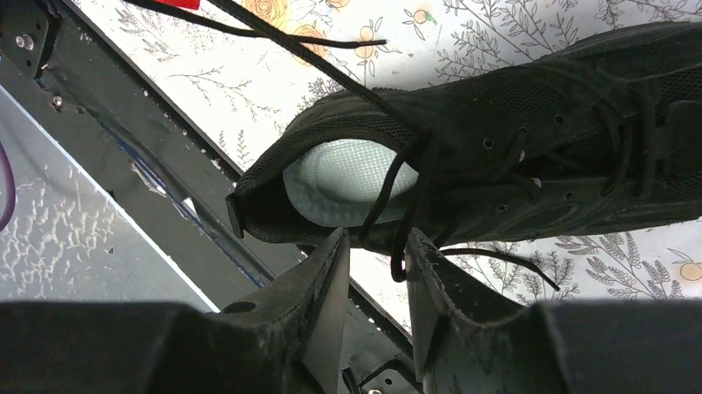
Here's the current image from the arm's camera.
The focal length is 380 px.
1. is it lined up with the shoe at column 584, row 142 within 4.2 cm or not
no
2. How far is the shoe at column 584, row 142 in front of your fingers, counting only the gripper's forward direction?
3.0 cm
